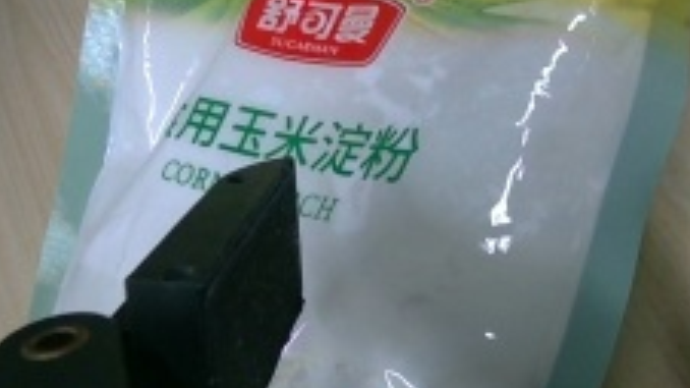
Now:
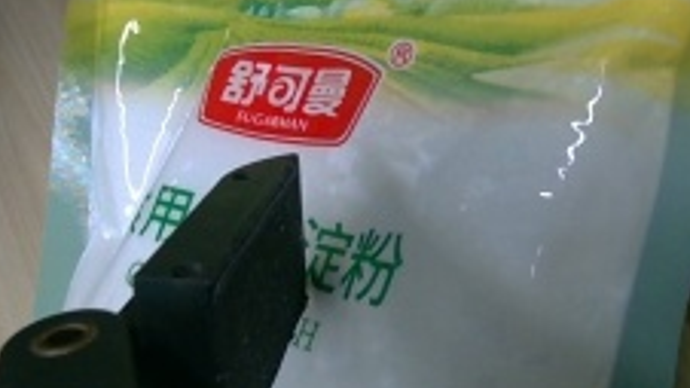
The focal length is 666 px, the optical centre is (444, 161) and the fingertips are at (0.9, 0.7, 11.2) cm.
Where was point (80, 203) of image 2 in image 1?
[106, 120]
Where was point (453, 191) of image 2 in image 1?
[465, 95]
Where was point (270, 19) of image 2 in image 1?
out of view
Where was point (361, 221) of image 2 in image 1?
[380, 121]
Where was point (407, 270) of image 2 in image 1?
[422, 154]
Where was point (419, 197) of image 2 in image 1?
[434, 100]
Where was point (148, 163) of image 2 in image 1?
[183, 79]
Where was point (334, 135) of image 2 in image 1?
[361, 58]
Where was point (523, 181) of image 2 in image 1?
[527, 86]
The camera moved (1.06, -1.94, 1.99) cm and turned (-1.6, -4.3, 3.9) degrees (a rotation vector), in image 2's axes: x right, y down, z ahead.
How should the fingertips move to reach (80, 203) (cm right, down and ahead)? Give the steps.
Match in image 1: (106, 120)
Lens distortion: small
Without the rotation = (106, 120) rotated by (1.6, 4.3, -3.9) degrees = (164, 124)
Parallax in x = 164 - 80 = 84 px
Pixels from centre = 164 - 444 = -280 px
Depth = (focal length × move right - pixels from centre × move ahead) / parallax = (666 × 1.06 - (-280) × 1.99) / 84 = (705.96 - (-557.2)) / 84 = 1263.16 / 84 = 15.0 cm
Right of the camera = (x - centre x) × depth / focal length = (80 - 444) × 15.0 / 666 = -8.2 cm
Down from the camera = (y - centre y) × depth / focal length = (203 - 161) × 15.0 / 666 = 0.9 cm
Offset = (right, down, depth) - fingertips = (-8.2, 0.9, 15.0) - (0.9, 0.7, 11.2) = (-9.1, 0.2, 3.8) cm
Is that point where the fingertips would close? no
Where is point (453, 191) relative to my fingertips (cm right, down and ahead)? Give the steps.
Match in image 1: (465, 95)
Lens distortion: small
Without the rotation = (465, 95) rotated by (1.6, 4.3, -3.9) degrees = (510, 73)
Parallax in y = 73 - 191 = -118 px
Pixels from centre = 73 - 161 = -88 px
Depth = (focal length × move down - pixels from centre × move ahead) / parallax = (666 × (-1.94) - (-88) × 1.99) / (-118) = (-1292.04 - (-175.12)) / (-118) = -1116.92 / (-118) = 9.5 cm
Right of the camera = (x - centre x) × depth / focal length = (453 - 444) × 9.5 / 666 = 0.1 cm
Down from the camera = (y - centre y) × depth / focal length = (191 - 161) × 9.5 / 666 = 0.4 cm
Offset = (right, down, depth) - fingertips = (0.1, 0.4, 9.5) - (0.9, 0.7, 11.2) = (-0.8, -0.3, -1.7) cm
Is that point where the fingertips would close? yes
